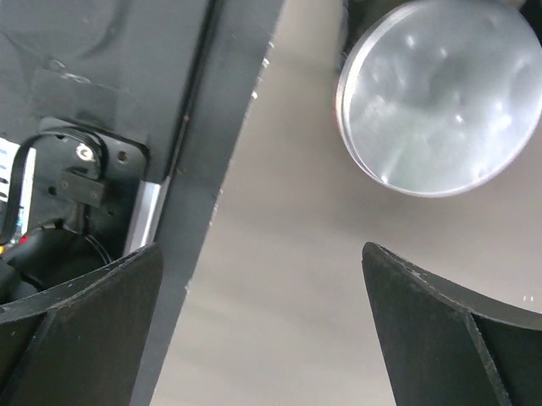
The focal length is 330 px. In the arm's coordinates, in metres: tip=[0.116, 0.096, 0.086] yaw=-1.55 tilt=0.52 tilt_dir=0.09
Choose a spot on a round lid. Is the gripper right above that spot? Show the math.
Round lid: at (439, 93)
Where the gripper would land: (268, 193)
Offset right in the picture ≈ 0.073 m
Offset up in the picture ≈ 0.067 m
Picture right, in the arm's axes = (cos(yaw), sin(yaw)) = (cos(-1.55), sin(-1.55)) = (0.021, -1.000)
Picture up, in the arm's axes = (-sin(yaw), cos(yaw)) = (1.000, 0.021)
Move = offset right × picture right + offset up × picture up = 0.073 × (0.021, -1.000) + 0.067 × (1.000, 0.021) = (0.069, -0.072) m
Goal = tip + move = (0.116, 0.096) + (0.069, -0.072) = (0.185, 0.024) m
Length of the move = √(0.069² + (-0.072)²) = 0.100 m
Lined up (within 0.02 m)? 0.100 ≥ 0.02, so no
